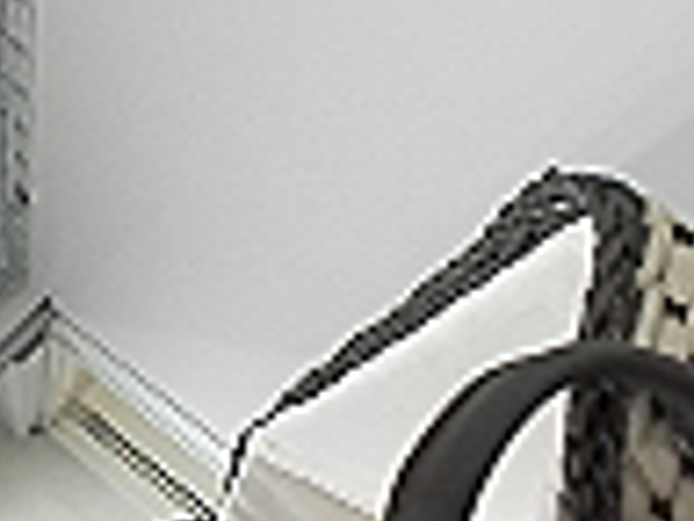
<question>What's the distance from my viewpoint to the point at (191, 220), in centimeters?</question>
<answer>96.6 centimetres</answer>
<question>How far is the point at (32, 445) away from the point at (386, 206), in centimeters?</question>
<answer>235.4 centimetres</answer>
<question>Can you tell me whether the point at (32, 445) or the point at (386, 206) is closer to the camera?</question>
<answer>the point at (386, 206)</answer>
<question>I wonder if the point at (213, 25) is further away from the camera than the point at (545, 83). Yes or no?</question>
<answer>yes</answer>
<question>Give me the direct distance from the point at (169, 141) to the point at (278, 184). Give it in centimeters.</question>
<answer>17.6 centimetres</answer>
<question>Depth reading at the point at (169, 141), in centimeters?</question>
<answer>85.9 centimetres</answer>
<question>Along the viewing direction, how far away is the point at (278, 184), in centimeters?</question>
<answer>81.2 centimetres</answer>
